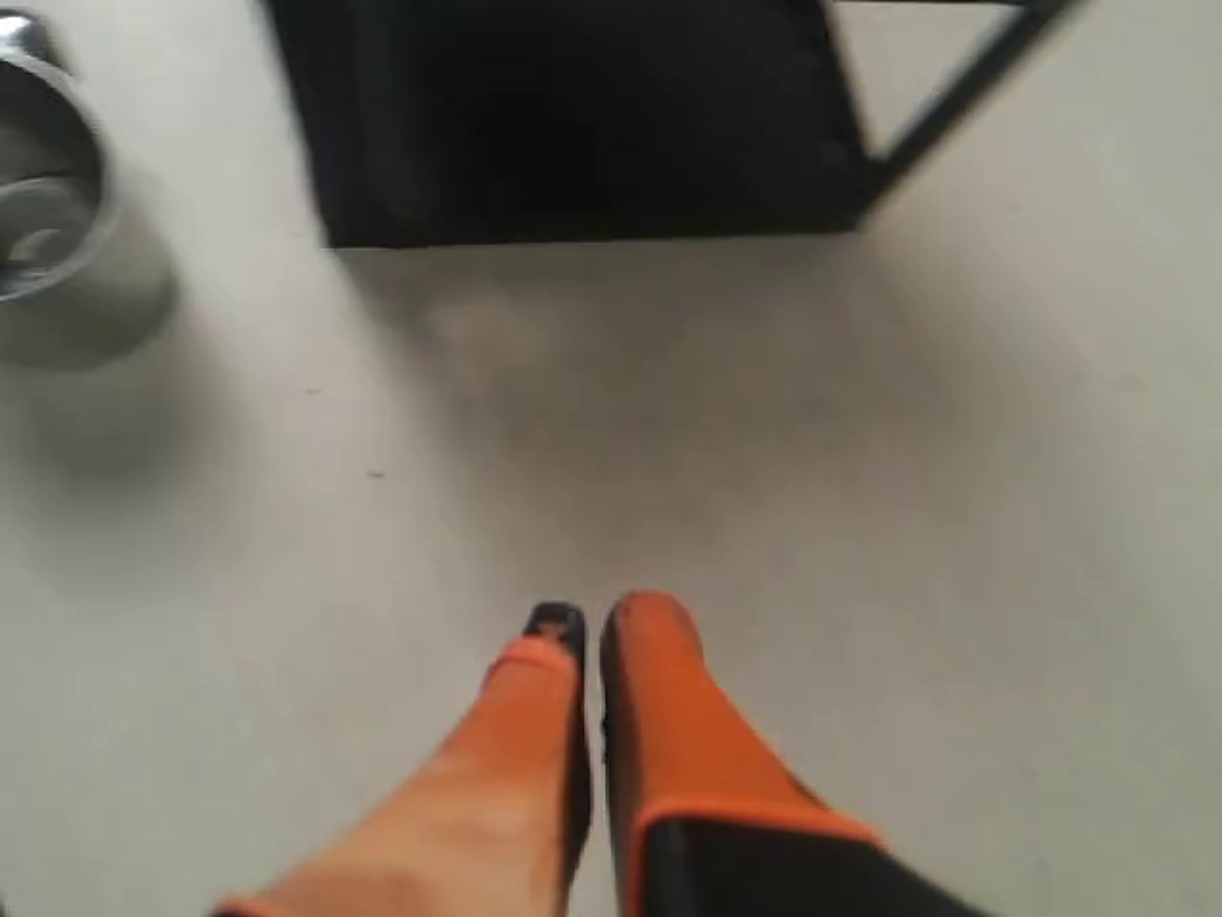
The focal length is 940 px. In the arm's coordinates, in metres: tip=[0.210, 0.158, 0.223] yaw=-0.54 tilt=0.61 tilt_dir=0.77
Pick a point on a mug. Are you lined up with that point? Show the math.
Mug: pixel (52, 211)
Spot straight below the gripper: (480, 650)
Error right in the image ≈ -0.160 m
Error up in the image ≈ 0.152 m
Image right, in the arm's axes = (cos(yaw), sin(yaw)) = (cos(-0.54), sin(-0.54)) = (0.858, -0.514)
Image up, in the arm's axes = (-sin(yaw), cos(yaw)) = (0.514, 0.858)
Move = error right × image right + error up × image up = -0.160 × (0.858, -0.514) + 0.152 × (0.514, 0.858) = (-0.059, 0.213) m
Goal = tip + move = (0.210, 0.158) + (-0.059, 0.213) = (0.151, 0.371) m
Length of the move = √((-0.059)² + 0.213²) = 0.221 m
Lined up (within 0.02 m)? 0.221 ≥ 0.02, so no
